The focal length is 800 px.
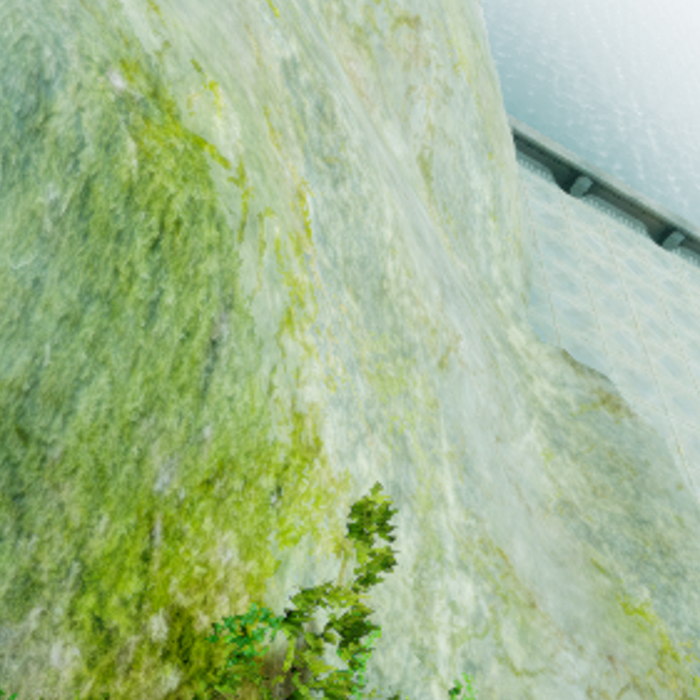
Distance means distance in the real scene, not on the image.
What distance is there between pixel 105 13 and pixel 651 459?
1330 cm

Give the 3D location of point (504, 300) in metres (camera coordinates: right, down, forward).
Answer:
(3.27, -0.91, 17.19)

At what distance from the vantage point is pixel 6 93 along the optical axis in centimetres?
474

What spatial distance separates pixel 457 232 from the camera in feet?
52.6

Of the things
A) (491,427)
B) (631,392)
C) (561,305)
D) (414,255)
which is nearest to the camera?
(414,255)

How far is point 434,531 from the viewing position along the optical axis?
940 centimetres

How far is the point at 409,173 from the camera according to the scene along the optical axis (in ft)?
46.3

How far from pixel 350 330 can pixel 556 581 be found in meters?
5.47

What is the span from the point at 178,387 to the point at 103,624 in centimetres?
191

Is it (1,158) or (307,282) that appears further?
(307,282)

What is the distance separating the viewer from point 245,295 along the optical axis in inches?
244

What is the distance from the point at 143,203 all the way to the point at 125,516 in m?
2.24

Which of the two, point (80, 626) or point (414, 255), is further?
point (414, 255)

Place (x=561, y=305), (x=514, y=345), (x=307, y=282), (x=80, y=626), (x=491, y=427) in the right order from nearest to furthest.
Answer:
(x=80, y=626) < (x=307, y=282) < (x=491, y=427) < (x=514, y=345) < (x=561, y=305)

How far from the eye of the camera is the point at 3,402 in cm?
525

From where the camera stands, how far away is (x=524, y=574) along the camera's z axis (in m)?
10.7

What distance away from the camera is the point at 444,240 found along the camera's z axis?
48.3ft

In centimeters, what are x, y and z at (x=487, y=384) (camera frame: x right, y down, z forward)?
(214, 62, 1245)

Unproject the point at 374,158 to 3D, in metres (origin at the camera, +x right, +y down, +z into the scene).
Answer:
(0.32, -2.28, 10.53)

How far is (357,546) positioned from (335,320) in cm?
222

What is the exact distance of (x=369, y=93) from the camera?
13450 millimetres

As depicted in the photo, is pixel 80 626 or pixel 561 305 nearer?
pixel 80 626

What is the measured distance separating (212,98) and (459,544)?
6165 millimetres
